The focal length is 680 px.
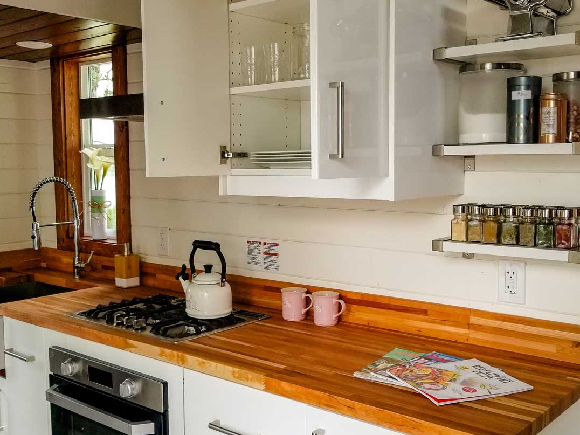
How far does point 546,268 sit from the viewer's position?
1.93 metres

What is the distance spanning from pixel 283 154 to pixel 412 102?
0.48 m

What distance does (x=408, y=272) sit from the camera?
2216mm

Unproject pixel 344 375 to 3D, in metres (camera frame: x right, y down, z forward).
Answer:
(0.14, 0.42, 1.80)

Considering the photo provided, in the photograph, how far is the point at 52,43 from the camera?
306cm

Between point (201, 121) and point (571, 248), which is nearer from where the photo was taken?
point (571, 248)

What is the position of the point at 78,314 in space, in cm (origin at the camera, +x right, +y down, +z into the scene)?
(-79, 36, 254)

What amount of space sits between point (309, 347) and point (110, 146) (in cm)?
176

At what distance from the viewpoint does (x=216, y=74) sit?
7.48 feet

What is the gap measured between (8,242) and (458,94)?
2560 mm

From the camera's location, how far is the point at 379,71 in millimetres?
1834

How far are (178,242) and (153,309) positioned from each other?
479 millimetres

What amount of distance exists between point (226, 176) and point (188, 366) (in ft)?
2.18

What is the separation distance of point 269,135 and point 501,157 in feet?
2.69

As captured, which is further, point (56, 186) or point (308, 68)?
point (56, 186)

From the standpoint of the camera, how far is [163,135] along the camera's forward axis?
215 centimetres

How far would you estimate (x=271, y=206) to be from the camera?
261 cm

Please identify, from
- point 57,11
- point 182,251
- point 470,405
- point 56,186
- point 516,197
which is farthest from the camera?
point 56,186

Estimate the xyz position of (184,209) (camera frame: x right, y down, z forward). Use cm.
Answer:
(-45, -3, 294)

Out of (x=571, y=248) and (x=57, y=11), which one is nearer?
(x=571, y=248)

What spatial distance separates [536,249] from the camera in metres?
1.75

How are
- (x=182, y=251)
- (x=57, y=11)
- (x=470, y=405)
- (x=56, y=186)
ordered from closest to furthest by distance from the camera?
(x=470, y=405) → (x=57, y=11) → (x=182, y=251) → (x=56, y=186)

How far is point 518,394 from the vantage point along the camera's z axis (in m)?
1.65
